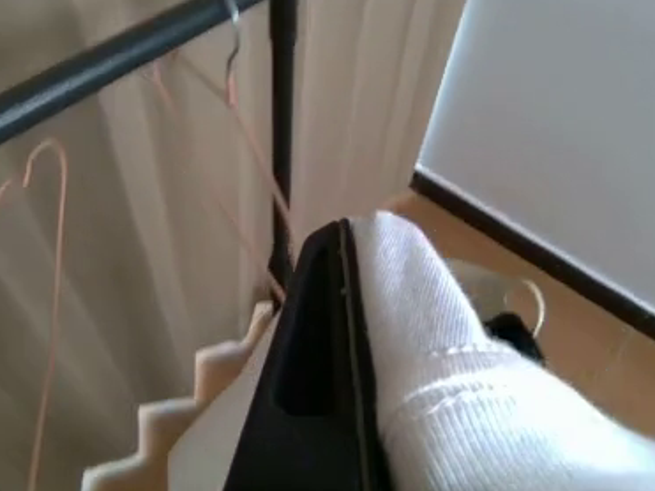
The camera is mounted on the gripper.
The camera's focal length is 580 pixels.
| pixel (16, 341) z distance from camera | 0.83 m. |
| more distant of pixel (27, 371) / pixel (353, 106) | Pixel (353, 106). |
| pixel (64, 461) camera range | 1.14 m. |
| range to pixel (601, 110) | 1.39 m. |
